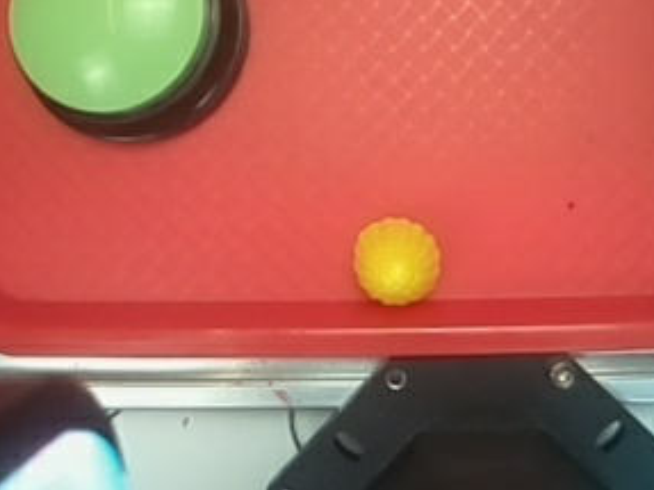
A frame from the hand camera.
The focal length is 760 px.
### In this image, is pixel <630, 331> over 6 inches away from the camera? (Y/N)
Y

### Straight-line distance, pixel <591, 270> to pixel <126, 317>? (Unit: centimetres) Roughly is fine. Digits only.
17

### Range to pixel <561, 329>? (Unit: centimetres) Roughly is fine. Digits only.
27

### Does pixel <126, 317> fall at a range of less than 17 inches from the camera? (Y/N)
Y

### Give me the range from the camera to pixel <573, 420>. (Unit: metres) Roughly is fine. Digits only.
0.26

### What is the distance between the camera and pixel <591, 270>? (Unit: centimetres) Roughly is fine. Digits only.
28

